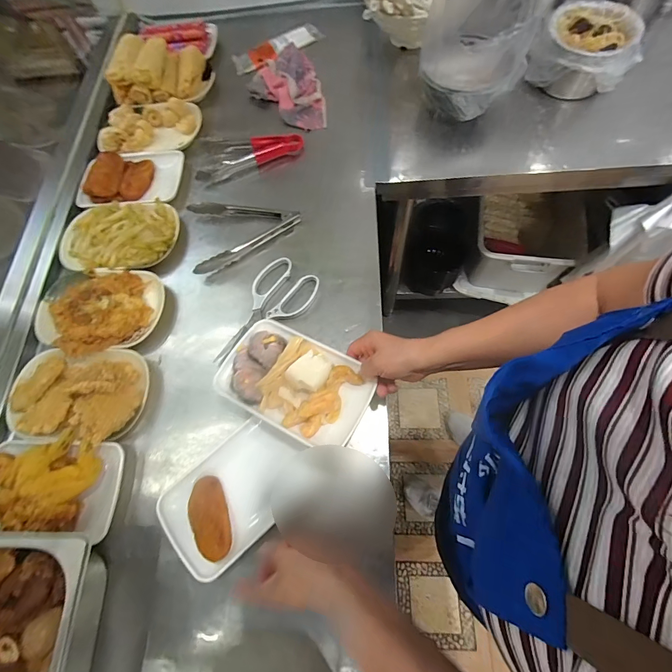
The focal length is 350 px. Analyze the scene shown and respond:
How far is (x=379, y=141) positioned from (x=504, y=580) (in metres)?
0.793

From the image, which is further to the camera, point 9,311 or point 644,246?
point 644,246

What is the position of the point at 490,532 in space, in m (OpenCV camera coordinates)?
(0.113, 0.144, 0.258)

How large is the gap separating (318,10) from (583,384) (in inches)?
46.01

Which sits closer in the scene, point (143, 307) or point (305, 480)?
point (305, 480)

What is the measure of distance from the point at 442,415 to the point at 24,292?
1.199 meters

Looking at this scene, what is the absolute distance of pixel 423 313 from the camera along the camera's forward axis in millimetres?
1430

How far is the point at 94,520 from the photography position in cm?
52.6

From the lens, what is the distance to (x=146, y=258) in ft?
2.095

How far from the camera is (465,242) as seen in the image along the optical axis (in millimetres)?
1205

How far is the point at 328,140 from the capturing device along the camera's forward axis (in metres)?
0.741

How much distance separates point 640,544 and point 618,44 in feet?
2.964

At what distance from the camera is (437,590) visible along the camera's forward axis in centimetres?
108.1

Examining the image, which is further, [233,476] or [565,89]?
[565,89]

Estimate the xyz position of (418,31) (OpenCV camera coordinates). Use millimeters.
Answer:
(181, -671, 773)

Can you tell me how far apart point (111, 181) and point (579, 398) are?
84.3 centimetres

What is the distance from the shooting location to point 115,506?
20.15 inches

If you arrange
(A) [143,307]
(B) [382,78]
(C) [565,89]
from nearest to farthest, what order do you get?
(A) [143,307], (C) [565,89], (B) [382,78]

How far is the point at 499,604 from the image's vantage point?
0.734ft

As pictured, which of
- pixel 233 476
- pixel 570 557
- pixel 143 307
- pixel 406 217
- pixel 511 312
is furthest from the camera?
pixel 406 217

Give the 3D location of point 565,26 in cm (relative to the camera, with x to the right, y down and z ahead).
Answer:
(45.7, -61.6, 69.9)

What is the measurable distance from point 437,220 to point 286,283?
81.0 cm

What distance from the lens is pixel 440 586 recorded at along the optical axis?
1083 mm
